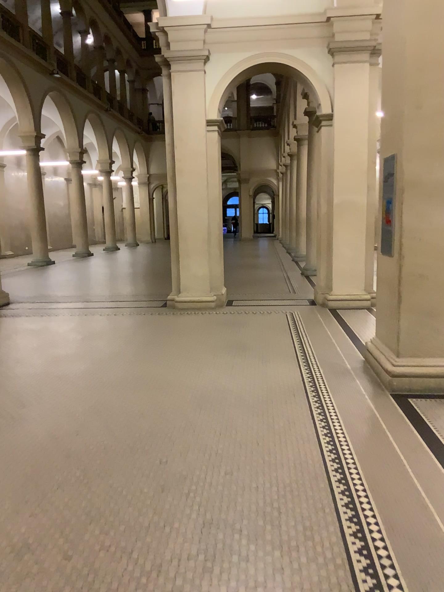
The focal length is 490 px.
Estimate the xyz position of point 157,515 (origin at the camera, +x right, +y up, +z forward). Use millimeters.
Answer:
(-338, -1199, 2604)

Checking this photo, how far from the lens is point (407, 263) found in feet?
13.9

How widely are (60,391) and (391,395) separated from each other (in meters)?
2.91

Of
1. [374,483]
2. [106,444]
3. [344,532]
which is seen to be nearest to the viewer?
[344,532]

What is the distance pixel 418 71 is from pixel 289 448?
3.16m

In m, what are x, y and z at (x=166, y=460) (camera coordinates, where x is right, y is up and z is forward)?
(-0.35, -1.11, 3.20)

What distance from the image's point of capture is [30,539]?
7.96 feet

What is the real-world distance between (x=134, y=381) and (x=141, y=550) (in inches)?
93.4

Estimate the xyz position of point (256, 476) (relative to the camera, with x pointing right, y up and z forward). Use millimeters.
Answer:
(216, -1132, 2977)

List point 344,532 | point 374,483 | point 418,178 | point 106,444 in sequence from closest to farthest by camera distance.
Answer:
point 344,532, point 374,483, point 106,444, point 418,178

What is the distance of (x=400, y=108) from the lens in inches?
169

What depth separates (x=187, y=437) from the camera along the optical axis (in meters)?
3.53

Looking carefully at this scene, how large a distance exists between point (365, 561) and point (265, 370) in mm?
2734

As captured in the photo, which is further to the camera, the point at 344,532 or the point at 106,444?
the point at 106,444

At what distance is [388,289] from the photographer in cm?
436

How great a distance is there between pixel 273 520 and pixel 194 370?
98.1 inches

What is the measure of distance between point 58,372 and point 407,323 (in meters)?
3.34

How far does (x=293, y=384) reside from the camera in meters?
4.53

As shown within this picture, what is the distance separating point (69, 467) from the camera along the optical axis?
3125 mm

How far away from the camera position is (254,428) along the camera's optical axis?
3.66 metres

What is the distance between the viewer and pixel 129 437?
11.6 feet

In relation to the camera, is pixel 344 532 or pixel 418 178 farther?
pixel 418 178
